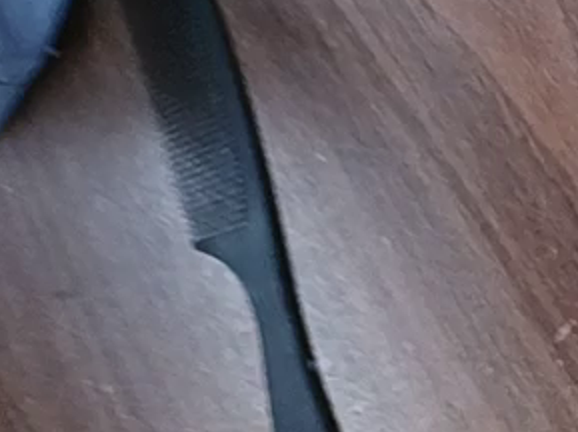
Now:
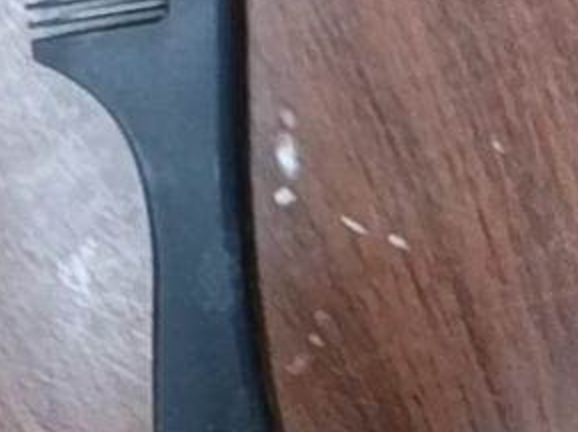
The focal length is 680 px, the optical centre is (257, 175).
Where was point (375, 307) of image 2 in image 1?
out of view
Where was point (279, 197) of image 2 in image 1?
out of view
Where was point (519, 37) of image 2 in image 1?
out of view
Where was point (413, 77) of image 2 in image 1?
out of view
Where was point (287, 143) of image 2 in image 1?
out of view
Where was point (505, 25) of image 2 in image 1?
out of view
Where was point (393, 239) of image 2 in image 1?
out of view
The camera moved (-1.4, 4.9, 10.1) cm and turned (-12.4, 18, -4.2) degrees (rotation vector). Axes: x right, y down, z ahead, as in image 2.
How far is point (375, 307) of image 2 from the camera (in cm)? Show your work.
Match in image 1: out of view, so can't triangulate
Depth by eye ≈ 8.4 cm
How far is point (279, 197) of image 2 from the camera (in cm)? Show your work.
Match in image 1: out of view, so can't triangulate
Depth by eye ≈ 8.2 cm
